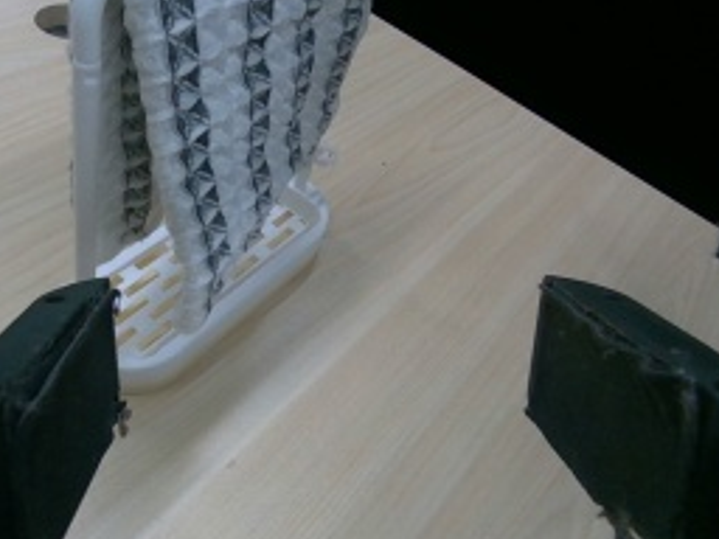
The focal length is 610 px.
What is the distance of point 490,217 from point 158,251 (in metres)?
0.229

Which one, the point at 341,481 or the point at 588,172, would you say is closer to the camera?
the point at 341,481

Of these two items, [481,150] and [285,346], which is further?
[481,150]

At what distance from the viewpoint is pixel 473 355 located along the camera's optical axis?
347mm

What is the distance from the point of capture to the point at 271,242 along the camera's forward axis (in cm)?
33.3

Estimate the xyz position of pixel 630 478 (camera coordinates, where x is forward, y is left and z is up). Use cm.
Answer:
(8.0, -3.3, -2.6)

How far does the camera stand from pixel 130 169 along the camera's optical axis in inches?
8.01

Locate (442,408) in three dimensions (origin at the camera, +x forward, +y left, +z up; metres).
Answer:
(0.317, -0.041, -0.070)

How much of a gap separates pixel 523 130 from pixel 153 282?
1.131 feet

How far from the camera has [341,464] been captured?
278 millimetres

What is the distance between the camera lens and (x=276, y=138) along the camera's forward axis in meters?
0.225

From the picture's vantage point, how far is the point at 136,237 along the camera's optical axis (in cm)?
23.0

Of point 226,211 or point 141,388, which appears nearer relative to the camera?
point 226,211

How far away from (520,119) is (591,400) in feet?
1.551

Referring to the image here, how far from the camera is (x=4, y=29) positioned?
15.81 inches

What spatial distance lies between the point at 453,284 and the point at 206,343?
162 mm

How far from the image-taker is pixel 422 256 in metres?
0.385

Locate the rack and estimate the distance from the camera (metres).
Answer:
(147, 355), 0.262 metres
